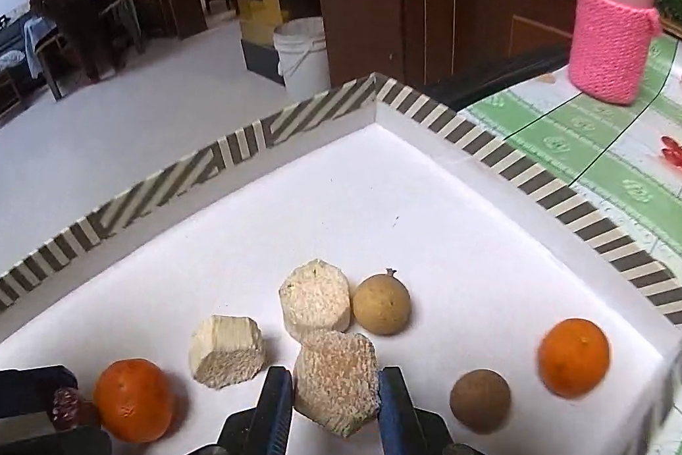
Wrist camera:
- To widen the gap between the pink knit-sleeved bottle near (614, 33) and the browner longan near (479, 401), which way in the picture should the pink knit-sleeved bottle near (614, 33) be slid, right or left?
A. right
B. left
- A
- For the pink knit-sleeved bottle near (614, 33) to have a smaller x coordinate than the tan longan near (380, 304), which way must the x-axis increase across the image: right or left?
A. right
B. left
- B
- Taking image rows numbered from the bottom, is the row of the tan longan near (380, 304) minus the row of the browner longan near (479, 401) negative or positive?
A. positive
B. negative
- A
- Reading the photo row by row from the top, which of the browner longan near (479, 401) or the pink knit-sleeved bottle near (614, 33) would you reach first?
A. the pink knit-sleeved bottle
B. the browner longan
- A
